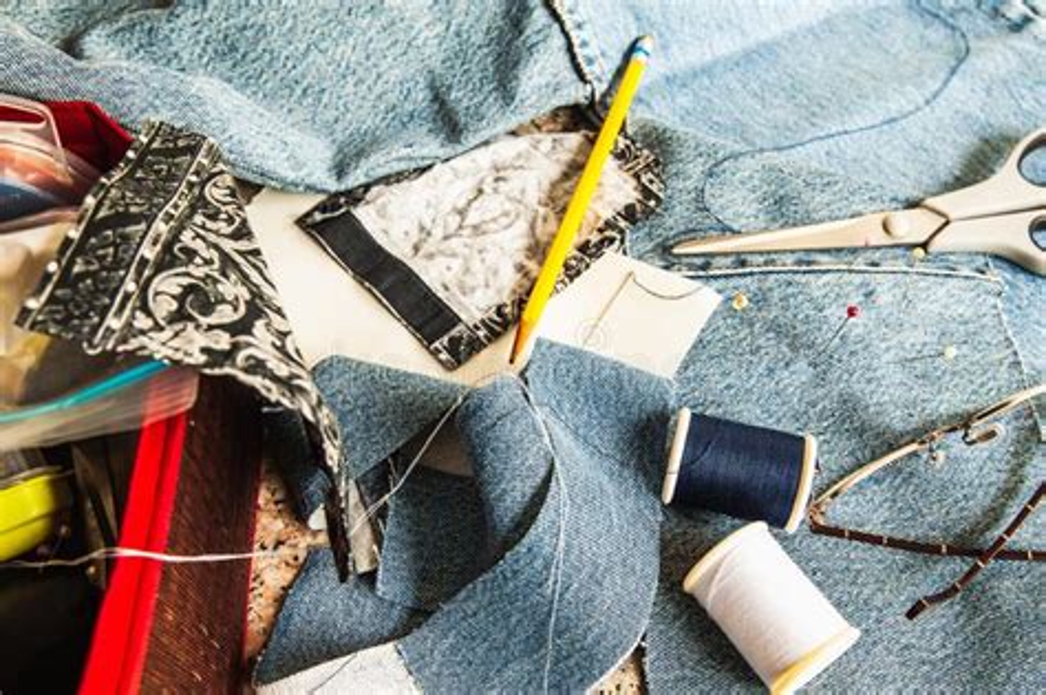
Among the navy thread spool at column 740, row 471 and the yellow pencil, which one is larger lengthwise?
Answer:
The yellow pencil.
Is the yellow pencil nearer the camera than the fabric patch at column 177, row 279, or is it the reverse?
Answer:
The fabric patch.
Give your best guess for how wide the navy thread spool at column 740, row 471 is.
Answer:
Roughly 36 millimetres.
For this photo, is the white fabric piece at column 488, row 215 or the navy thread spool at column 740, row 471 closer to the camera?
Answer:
The navy thread spool.
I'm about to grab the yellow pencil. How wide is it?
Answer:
Roughly 8 millimetres.
